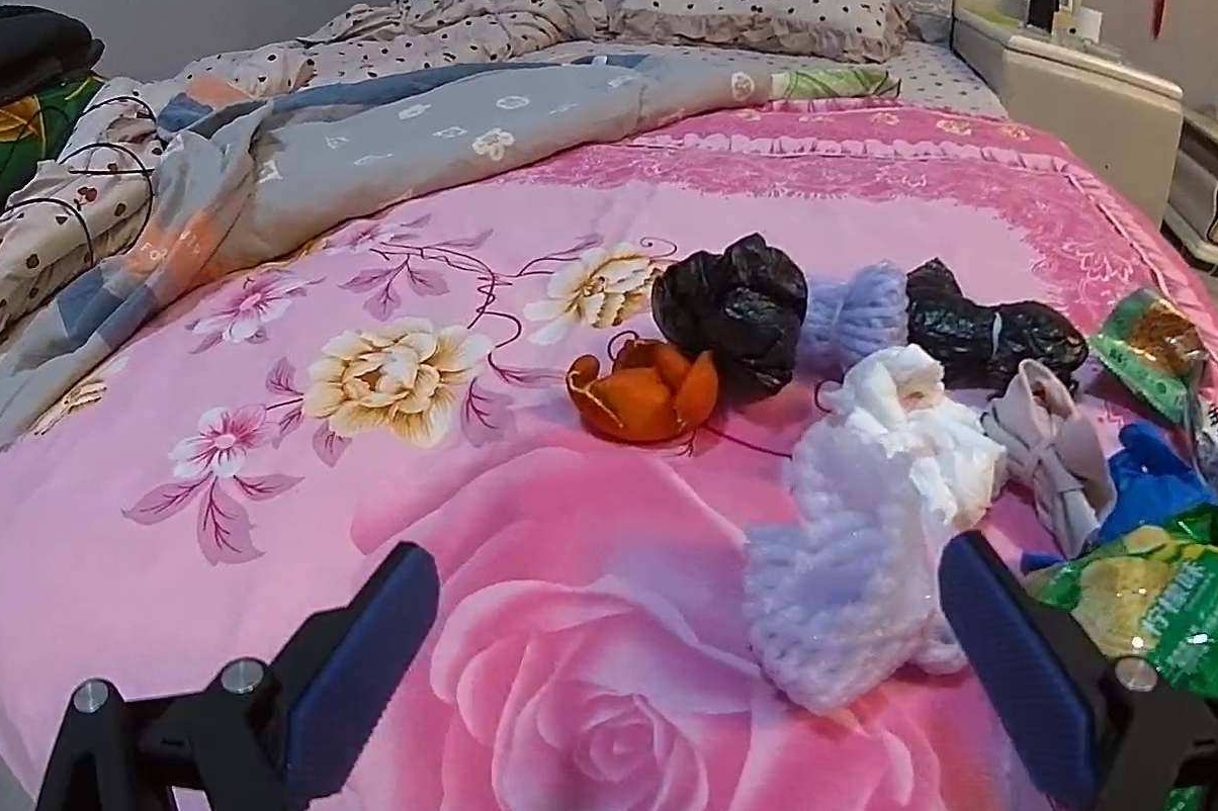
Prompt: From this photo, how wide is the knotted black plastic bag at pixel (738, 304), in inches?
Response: 2.6in

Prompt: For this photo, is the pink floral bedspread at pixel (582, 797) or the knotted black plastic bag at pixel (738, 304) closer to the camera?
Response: the pink floral bedspread

